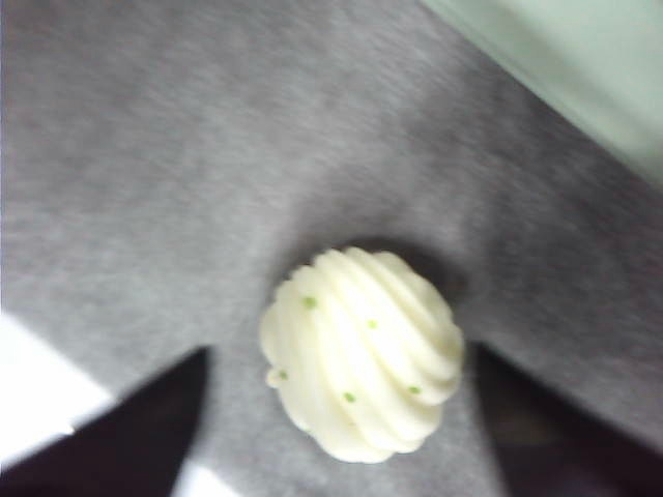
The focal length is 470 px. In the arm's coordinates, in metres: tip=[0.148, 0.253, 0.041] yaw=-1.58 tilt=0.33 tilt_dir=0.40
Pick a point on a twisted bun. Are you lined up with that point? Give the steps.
Twisted bun: at (361, 352)
Where the gripper would land: (343, 359)
Gap right in the picture ≈ 0.005 m
Gap up in the picture ≈ 0.004 m
Picture right, in the arm's axes = (cos(yaw), sin(yaw)) = (cos(-1.58), sin(-1.58)) = (-0.009, -1.000)
Picture up, in the arm's axes = (-sin(yaw), cos(yaw)) = (1.000, -0.009)
Move = gap right * picture right + gap up * picture up = 0.005 * (-0.009, -1.000) + 0.004 * (1.000, -0.009) = (0.004, -0.005) m
New position = tip + move = (0.148, 0.253) + (0.004, -0.005) = (0.152, 0.248) m
Length of the move = sqrt(0.004^2 + (-0.005)^2) = 0.006 m
Lined up (within 0.02 m)? 0.006 < 0.02, so yes
